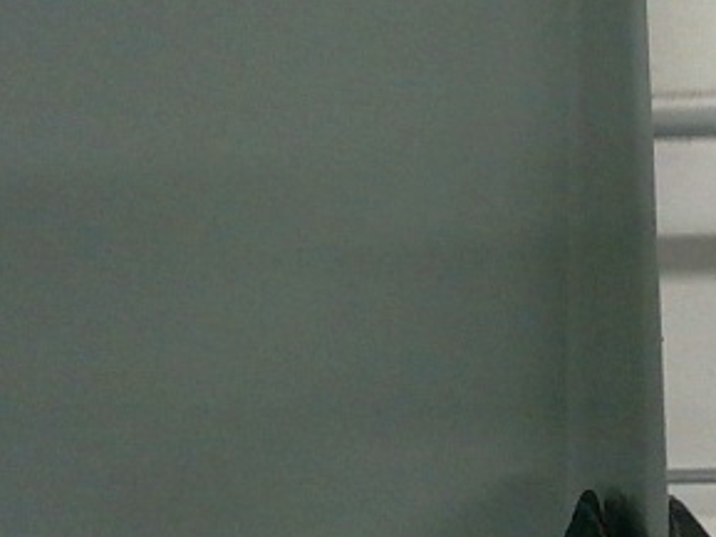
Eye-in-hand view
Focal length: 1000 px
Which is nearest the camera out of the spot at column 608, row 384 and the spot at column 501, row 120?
The spot at column 608, row 384 is nearer.

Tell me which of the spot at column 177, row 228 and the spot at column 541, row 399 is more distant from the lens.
The spot at column 177, row 228, by depth.

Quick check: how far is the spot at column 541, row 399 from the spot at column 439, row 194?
Just about 3.1 centimetres.

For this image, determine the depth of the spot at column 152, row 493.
About 11.6 centimetres.

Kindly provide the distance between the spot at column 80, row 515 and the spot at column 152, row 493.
Roughly 0.8 centimetres in a straight line.

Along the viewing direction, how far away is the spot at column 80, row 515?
The camera is 11.6 centimetres from the spot at column 80, row 515.

